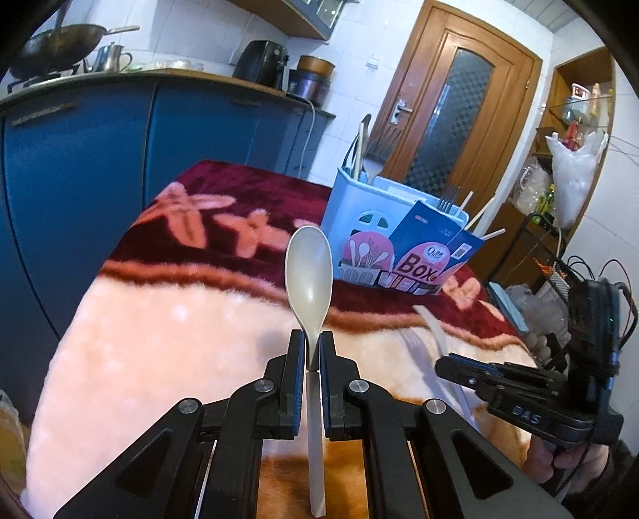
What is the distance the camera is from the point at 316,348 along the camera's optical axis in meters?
0.12

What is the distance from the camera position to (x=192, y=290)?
186 mm

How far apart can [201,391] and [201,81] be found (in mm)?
702

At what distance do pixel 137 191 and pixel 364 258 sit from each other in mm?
590

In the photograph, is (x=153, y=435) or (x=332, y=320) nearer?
(x=153, y=435)

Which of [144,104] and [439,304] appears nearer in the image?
[439,304]

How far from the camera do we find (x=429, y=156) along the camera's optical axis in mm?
1263

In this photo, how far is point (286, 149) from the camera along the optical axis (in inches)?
44.02

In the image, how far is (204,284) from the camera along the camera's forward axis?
195mm

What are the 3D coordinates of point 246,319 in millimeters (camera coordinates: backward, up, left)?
(-184, -36, 52)

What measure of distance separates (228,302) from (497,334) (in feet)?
1.18

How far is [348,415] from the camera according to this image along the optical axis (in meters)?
0.07

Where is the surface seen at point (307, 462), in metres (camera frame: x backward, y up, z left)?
(-0.113, -0.111, 0.004)

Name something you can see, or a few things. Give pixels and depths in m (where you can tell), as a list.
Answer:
- wok (60, 41)
- wooden door (455, 116): 1.070 m

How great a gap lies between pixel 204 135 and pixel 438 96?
132.2 cm

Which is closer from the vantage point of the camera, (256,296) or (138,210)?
(256,296)

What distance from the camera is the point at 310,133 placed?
4.074ft

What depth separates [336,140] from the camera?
4.664ft
